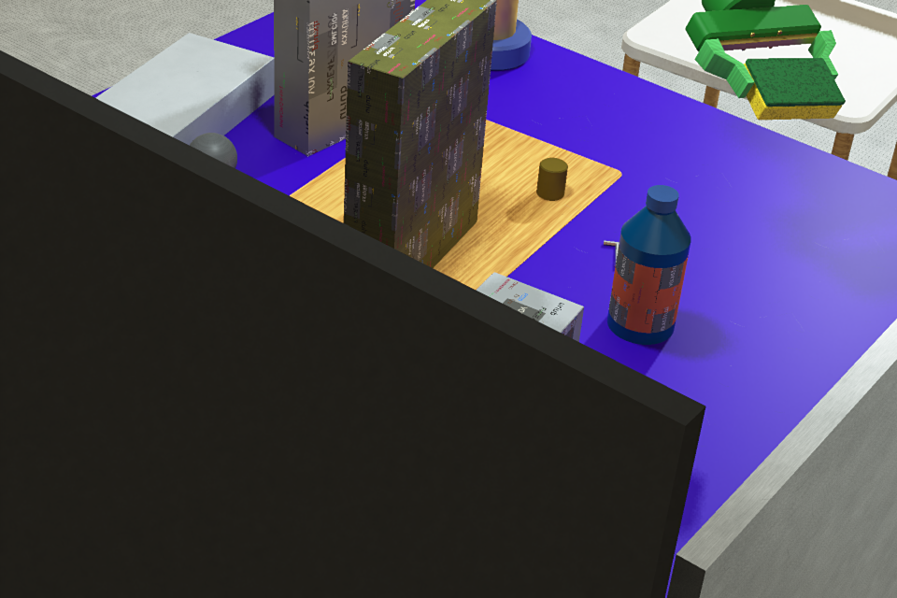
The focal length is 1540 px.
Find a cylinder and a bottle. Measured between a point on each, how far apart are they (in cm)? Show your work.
Cylinder: at (551, 178), depth ≈ 171.5 cm
Bottle: at (649, 270), depth ≈ 147.9 cm
Offset across the image ≈ 13.2 cm
Depth offset = 171.5 − 147.9 = 23.6 cm
Distance = √(offset across the image² + depth offset²) = √(13.2² + 23.6²) = 27.0 cm
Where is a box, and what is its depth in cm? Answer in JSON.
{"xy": [195, 88], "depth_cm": 178.6}
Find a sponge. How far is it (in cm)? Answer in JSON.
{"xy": [792, 89], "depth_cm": 150.5}
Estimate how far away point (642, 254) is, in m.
1.472
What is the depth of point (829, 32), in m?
1.573
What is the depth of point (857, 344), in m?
1.555
